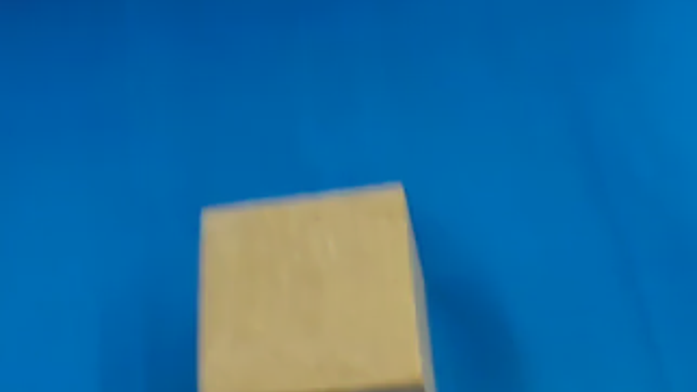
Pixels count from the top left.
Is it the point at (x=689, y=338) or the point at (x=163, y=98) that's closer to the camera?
the point at (x=689, y=338)
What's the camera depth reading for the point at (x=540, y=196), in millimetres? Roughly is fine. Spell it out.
two hundred eighty-three millimetres
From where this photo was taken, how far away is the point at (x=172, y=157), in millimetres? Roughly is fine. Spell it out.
three hundred five millimetres
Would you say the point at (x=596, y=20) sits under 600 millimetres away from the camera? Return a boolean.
true
